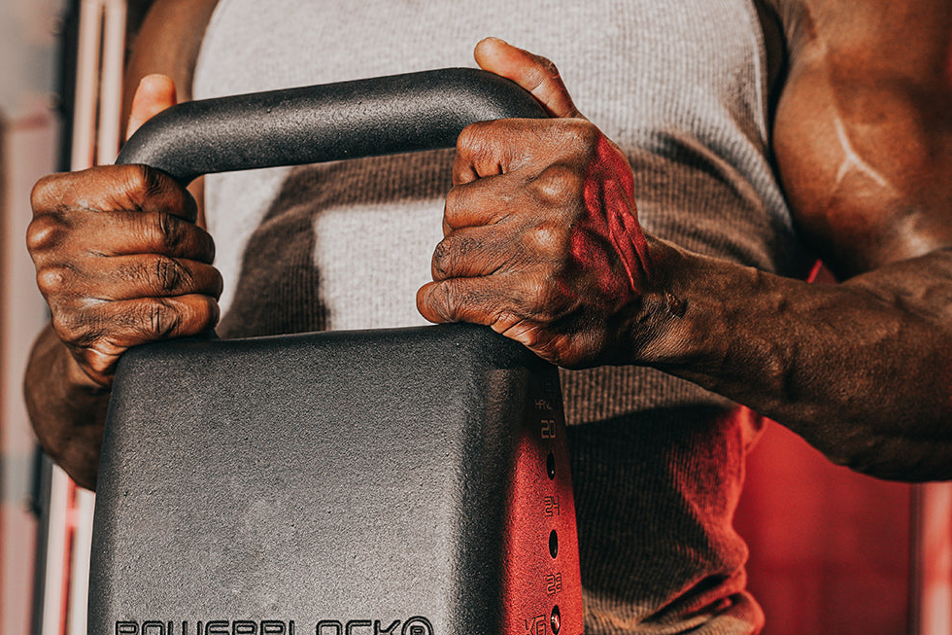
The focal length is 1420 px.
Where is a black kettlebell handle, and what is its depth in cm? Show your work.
Position in the image: (323, 123)
Endpoints: (119, 156), (531, 97)
Apparent size = √((531 − 119)² + (156 − 97)²) = 416 px
True size ≈ 19.1 cm
Distance = focal length × true size ÷ apparent size = 1420 × 19.1 ÷ 416 = 65.2 cm
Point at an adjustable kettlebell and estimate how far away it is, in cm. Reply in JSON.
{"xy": [333, 476], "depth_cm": 61.0}
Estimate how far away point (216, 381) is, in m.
0.647
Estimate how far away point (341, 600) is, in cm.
59.5
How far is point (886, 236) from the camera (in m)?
0.827
